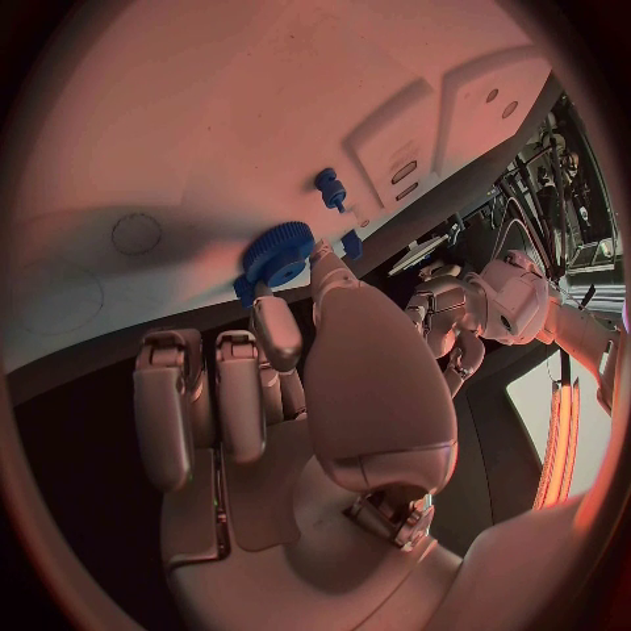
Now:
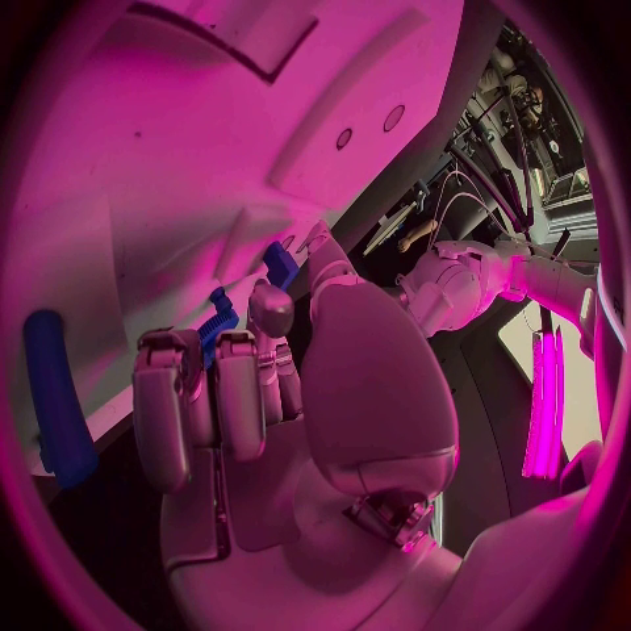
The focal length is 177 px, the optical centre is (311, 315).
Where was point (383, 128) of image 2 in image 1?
[501, 112]
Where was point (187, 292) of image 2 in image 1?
[317, 127]
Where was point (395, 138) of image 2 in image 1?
[496, 132]
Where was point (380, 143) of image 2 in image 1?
[492, 127]
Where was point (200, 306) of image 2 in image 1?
[302, 180]
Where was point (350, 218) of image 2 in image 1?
[423, 206]
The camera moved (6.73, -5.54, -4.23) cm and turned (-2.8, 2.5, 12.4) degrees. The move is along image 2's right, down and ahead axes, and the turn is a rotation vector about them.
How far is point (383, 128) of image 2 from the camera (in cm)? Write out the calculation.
In image 1: (501, 112)
Lens distortion: too large to triangulate
Depth ~ 9.2 cm
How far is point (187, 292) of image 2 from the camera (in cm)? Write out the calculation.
In image 1: (317, 127)
Lens distortion: too large to triangulate
Depth ~ 10.0 cm
